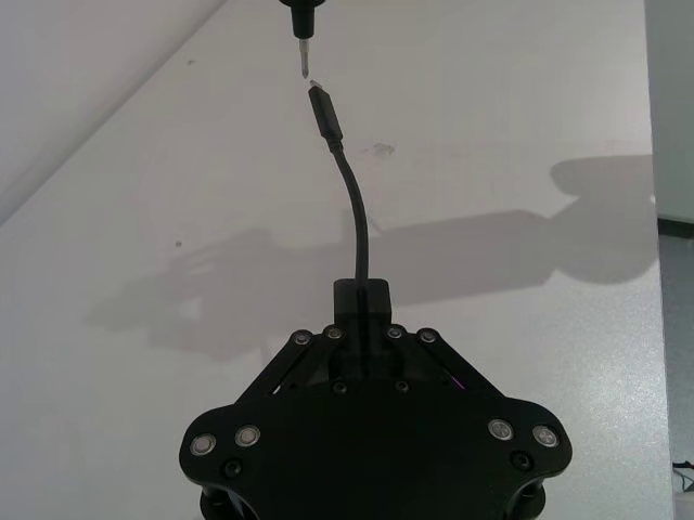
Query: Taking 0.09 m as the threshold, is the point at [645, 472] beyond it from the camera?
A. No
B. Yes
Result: B. Yes
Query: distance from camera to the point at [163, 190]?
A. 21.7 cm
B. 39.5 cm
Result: B. 39.5 cm
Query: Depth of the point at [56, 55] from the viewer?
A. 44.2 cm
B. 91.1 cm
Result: A. 44.2 cm
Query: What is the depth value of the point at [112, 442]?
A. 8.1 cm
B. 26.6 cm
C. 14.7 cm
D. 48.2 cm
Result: B. 26.6 cm
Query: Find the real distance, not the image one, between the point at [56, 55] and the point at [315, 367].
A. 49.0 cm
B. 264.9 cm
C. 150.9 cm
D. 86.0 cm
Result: A. 49.0 cm
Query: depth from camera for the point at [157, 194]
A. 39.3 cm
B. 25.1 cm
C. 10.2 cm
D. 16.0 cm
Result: A. 39.3 cm
